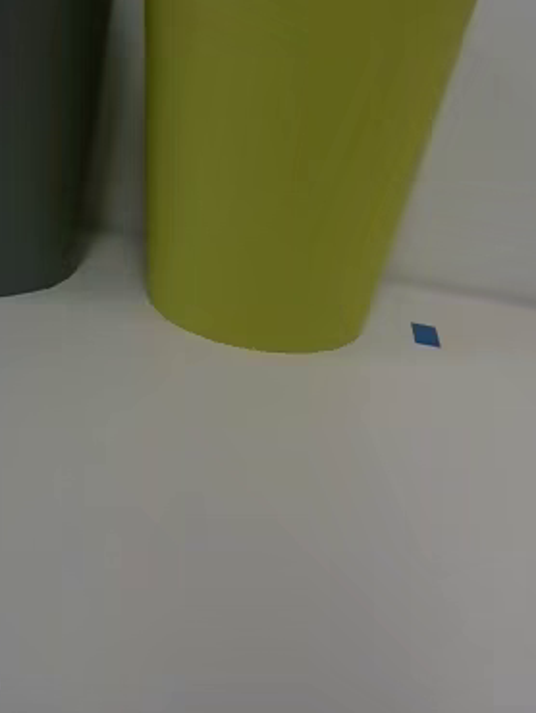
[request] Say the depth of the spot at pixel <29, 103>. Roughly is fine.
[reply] 45 cm or so.
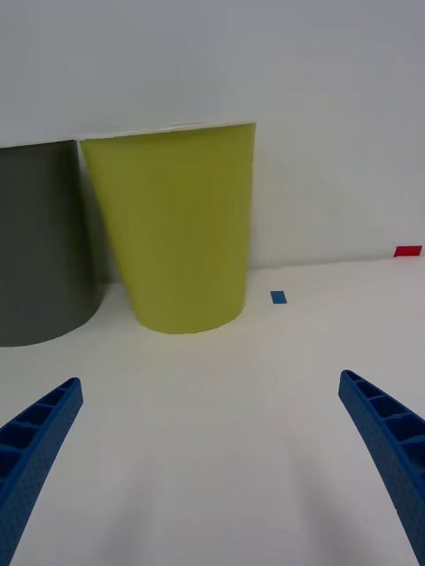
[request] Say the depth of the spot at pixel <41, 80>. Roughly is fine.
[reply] 45 cm or so.
